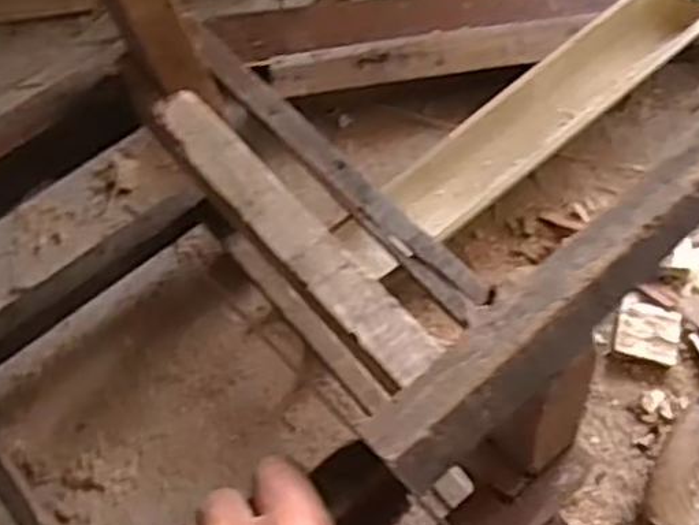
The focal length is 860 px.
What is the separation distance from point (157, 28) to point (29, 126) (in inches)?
5.63

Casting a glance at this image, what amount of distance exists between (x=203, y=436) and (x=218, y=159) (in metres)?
0.321

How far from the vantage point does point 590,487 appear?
2.516ft

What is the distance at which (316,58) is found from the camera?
987 millimetres

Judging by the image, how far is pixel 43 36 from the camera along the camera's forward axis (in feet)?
3.810

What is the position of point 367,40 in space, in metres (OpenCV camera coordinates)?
(0.024, -0.266, 1.038)

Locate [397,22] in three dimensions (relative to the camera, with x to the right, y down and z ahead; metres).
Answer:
(0.060, -0.288, 1.034)

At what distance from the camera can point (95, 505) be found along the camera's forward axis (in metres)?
0.838

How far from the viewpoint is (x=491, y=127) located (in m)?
0.912

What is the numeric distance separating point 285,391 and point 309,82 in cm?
34.9

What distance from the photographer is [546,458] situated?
19.16 inches

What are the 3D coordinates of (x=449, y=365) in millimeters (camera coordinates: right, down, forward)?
(44, 44, 368)

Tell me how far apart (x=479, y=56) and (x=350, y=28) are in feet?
0.573

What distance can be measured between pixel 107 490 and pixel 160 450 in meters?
0.056

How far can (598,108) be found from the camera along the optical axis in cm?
88.3

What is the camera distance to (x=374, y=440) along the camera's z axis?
35.5 cm

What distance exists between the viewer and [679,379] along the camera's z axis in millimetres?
787
